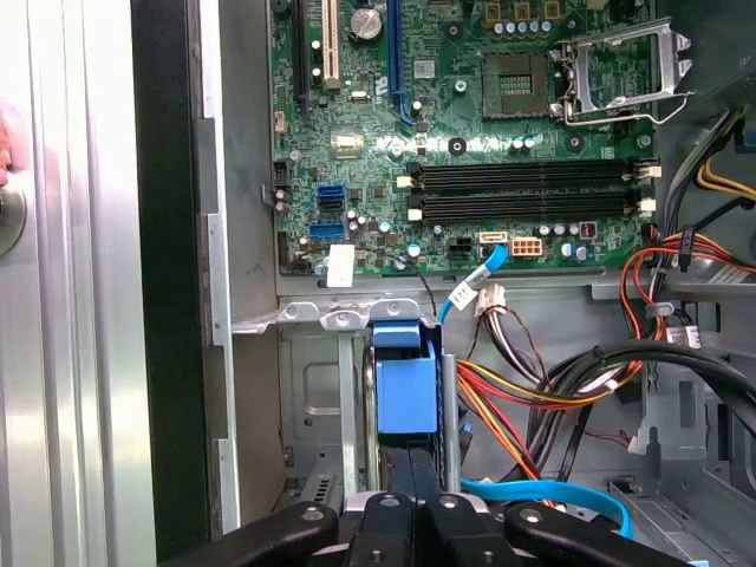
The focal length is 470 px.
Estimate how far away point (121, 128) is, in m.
0.330
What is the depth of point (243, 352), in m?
0.244
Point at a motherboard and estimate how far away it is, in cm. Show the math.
Location: (427, 150)
Opposite edges: (274, 137), (652, 137)
Span in the image = 652 - 274 = 378 px
Physical span ≈ 24.3 cm
Depth = focal length × physical span / span in the image = 470 × 24.3 / 378 = 30.2 cm
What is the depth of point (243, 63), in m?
0.262
